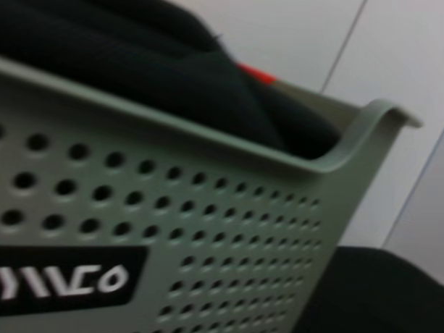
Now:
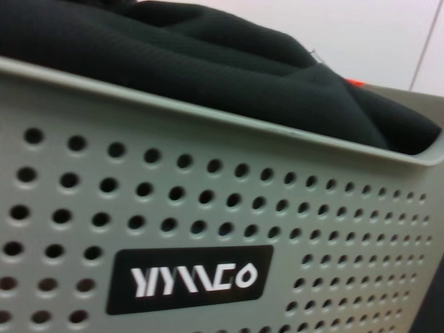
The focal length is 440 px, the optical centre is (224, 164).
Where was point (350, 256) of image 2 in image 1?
[236, 259]
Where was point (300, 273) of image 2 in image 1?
[179, 276]
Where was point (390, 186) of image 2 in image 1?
[283, 189]
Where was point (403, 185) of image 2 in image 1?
[297, 190]
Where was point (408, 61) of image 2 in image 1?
[323, 60]
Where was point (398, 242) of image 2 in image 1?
[286, 245]
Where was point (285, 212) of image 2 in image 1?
[165, 210]
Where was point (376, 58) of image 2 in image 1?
[293, 53]
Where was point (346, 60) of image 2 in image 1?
[264, 50]
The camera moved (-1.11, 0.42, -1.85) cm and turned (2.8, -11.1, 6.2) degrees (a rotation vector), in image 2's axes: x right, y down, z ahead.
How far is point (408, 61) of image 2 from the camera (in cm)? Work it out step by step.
In image 1: (323, 60)
Lens distortion: small
With the camera's turn undone = (323, 60) rotated by (-2.8, 11.1, -6.2) degrees = (404, 61)
Disparity in x = 404 - 408 = -4 px, too small to triangulate
Estimated depth ≈ 50.7 cm
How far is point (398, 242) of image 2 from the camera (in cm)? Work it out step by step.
In image 1: (286, 245)
Lens distortion: small
With the camera's turn undone = (286, 245) rotated by (-2.8, 11.1, -6.2) degrees = (388, 260)
Disparity in y = 260 - 242 = 18 px
Pixels from centre = 260 - 164 = 96 px
Depth = (focal length · move down - pixels from centre · move ahead) / disparity = (440 · 0.42 - 96 · (-1.85)) / 18 = (184.8 - (-177.6)) / 18 = 362.4 / 18 = 20.1 cm
